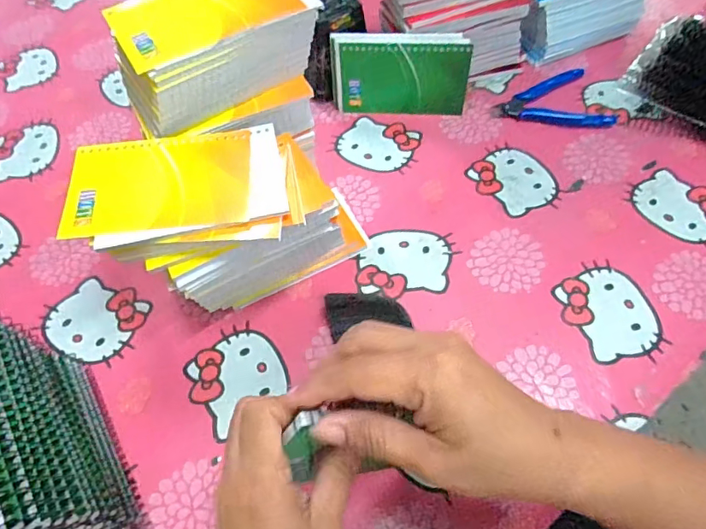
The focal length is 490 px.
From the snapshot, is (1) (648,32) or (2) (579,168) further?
(1) (648,32)

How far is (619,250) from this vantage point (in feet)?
1.444

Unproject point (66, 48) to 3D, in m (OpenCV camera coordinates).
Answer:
(-0.372, -0.281, 0.625)

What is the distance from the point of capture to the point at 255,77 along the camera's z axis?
1.232 feet

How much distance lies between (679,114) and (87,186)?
0.561 meters

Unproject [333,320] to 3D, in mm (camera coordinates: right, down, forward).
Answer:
(-15, 45, 391)

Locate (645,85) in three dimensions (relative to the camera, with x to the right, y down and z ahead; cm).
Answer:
(31.5, -19.3, 52.7)

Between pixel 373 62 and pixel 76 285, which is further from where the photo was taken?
pixel 373 62

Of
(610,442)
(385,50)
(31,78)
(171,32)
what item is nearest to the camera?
(610,442)

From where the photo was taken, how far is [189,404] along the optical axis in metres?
0.379

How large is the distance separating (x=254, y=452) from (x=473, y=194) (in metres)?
0.334

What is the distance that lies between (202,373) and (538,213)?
0.332 meters

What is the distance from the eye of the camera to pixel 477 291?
0.423 metres

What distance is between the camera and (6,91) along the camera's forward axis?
0.580 m

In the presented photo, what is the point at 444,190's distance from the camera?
481 mm

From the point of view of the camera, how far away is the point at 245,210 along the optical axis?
0.335 metres

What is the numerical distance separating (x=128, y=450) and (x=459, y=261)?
0.306 meters

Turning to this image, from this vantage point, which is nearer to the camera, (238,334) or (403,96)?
(238,334)

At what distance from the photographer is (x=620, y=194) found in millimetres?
471

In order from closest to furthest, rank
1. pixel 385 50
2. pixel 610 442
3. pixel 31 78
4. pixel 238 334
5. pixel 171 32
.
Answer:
pixel 610 442
pixel 171 32
pixel 238 334
pixel 385 50
pixel 31 78

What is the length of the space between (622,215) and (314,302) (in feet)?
0.973

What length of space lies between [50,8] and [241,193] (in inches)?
22.49

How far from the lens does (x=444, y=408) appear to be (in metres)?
0.207
